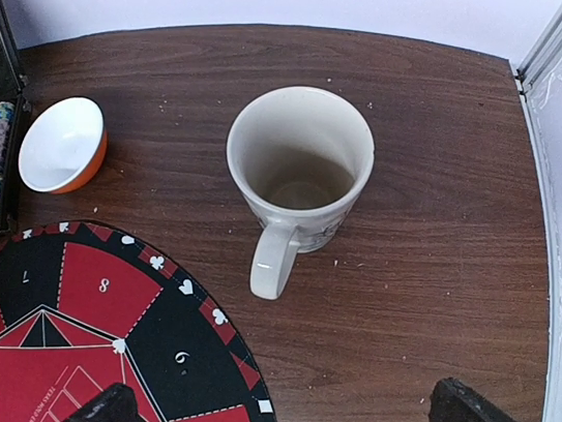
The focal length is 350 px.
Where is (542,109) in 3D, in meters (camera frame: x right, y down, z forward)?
(0.394, -0.156, 0.414)

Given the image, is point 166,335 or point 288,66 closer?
point 166,335

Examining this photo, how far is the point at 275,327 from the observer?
31.0 cm

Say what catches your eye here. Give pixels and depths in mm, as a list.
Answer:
- white mug (300, 170): 321 mm

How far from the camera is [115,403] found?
0.265 feet

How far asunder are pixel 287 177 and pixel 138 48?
1.018ft

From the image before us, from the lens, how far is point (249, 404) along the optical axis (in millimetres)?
284

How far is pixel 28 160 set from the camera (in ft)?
1.078

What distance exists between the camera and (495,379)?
0.279m

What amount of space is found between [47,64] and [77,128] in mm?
210

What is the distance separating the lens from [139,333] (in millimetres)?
309

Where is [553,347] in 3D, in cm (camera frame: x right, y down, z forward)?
(32.8, 16.1, 31.2)

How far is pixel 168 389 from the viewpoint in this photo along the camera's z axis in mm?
290

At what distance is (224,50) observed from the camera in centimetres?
42.4

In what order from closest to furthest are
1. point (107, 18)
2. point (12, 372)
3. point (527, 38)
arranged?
point (12, 372)
point (527, 38)
point (107, 18)

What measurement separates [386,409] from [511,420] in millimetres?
259

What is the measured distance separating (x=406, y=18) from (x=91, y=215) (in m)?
0.460

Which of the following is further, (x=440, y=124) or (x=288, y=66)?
(x=288, y=66)
